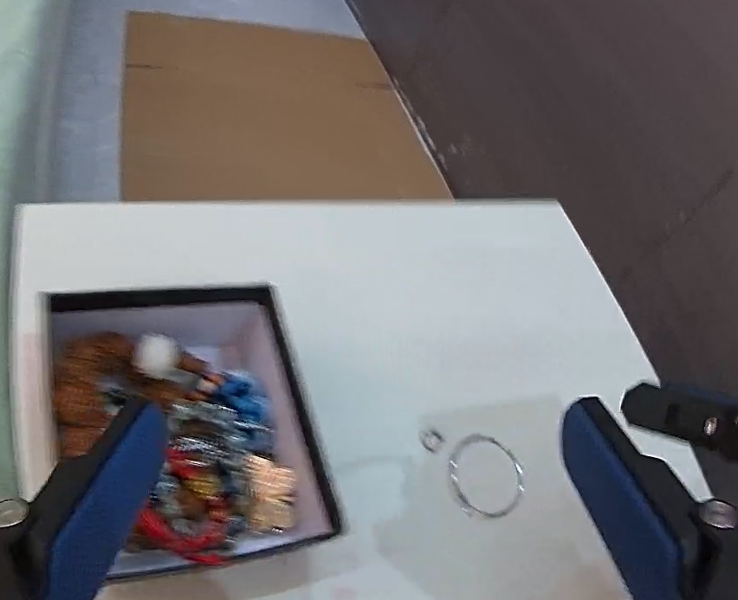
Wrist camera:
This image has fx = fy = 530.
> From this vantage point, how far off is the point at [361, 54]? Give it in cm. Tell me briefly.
134.7 centimeters from the camera.
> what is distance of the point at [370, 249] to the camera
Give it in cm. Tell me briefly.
Roughly 35.7 centimeters.
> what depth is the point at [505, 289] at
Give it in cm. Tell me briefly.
Around 38.7 centimeters.
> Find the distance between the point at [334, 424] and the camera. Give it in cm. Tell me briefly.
Approximately 28.1 centimeters.
